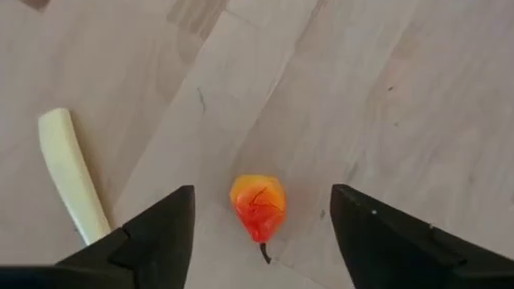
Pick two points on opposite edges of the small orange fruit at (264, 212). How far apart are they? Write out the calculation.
True span: about 2.5 cm
Endpoints: (244, 225), (286, 199)
Span in pixels = sqrt((286 - 244)^2 + (225 - 199)^2) = 49 px
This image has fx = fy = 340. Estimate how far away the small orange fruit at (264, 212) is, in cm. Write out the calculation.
Depth = focal length * true span / span in pixels = 340 * 2.5 / 49 = 17.3 cm
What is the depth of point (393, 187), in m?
0.183
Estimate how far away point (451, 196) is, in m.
0.180
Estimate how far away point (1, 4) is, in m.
0.201
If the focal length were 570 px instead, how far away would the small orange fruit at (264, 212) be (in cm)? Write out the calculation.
Depth = focal length * true span / span in pixels = 570 * 2.5 / 49 = 29.1 cm
